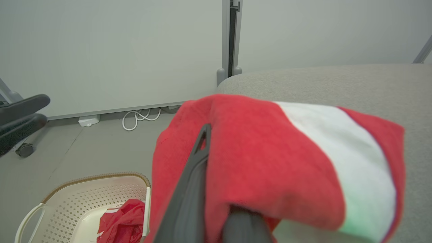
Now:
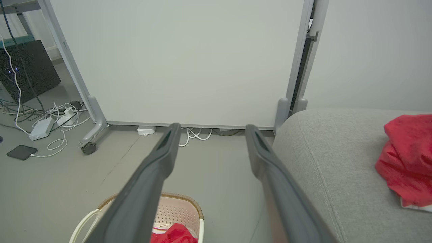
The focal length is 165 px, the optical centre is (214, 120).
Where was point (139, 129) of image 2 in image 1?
[80, 121]
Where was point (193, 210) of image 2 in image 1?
[142, 182]
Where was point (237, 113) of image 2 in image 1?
[180, 89]
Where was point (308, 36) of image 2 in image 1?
[232, 6]
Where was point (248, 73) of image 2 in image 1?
[183, 47]
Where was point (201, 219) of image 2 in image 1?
[148, 187]
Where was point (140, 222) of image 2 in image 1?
on the gripper
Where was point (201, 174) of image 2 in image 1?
[153, 152]
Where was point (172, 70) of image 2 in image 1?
[101, 51]
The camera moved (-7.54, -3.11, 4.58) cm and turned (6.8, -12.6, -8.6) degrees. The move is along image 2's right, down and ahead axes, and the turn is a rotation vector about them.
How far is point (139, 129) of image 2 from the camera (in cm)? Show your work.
In image 1: (80, 121)
Lens distortion: small
Corrected for the turn = (80, 121) rotated by (-6.8, 12.6, 8.6) degrees = (131, 124)
Parallax in x = 131 - 139 = -8 px, too small to triangulate
Estimated depth ~ 92.5 cm
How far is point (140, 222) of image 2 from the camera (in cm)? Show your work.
In image 1: it moves with the camera, so can't triangulate
Estimated depth ~ 5.7 cm
